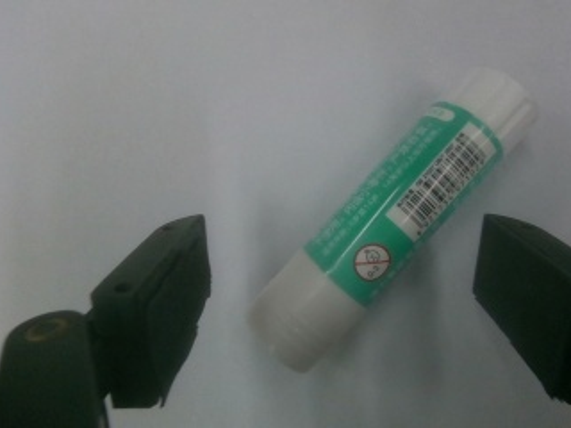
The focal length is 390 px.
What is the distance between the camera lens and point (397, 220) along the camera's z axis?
3.93 inches

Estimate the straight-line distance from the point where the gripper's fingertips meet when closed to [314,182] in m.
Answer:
0.028

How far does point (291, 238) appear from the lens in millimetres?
133

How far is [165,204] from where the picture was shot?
0.144 meters

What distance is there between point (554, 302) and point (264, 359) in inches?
3.56

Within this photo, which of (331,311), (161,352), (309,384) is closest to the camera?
(161,352)

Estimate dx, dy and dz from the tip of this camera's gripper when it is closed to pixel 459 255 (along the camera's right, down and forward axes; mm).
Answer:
(40, 6, 8)

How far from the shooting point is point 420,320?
0.121m

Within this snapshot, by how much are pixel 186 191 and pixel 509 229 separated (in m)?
0.105

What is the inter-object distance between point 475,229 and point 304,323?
6.3cm

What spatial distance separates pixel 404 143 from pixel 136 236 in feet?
0.327

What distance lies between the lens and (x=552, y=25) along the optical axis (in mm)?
120

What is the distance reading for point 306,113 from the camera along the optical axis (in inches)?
5.34

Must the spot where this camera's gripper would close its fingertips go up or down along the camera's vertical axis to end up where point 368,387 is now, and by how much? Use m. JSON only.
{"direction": "down", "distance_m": 0.049}

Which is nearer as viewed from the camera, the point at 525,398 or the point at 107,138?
the point at 525,398

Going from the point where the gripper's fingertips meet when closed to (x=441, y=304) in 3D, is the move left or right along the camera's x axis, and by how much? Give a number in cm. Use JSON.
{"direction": "right", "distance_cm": 3.4}

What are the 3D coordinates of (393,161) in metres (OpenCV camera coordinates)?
(0.030, -0.014, 0.105)

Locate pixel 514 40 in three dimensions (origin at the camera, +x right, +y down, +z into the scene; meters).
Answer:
(0.075, -0.057, 0.123)

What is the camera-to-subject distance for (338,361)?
126 mm

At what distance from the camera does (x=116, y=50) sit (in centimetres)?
15.4

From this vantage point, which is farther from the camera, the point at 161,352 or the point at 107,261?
the point at 107,261

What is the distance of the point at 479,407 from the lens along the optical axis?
0.116 metres

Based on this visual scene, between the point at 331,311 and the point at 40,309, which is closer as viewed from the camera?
the point at 331,311

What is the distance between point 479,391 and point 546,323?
0.058 metres

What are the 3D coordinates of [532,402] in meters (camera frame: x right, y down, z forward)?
(0.075, 0.057, 0.112)

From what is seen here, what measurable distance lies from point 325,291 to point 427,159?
0.144 feet

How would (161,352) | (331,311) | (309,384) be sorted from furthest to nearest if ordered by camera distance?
(309,384) > (331,311) > (161,352)
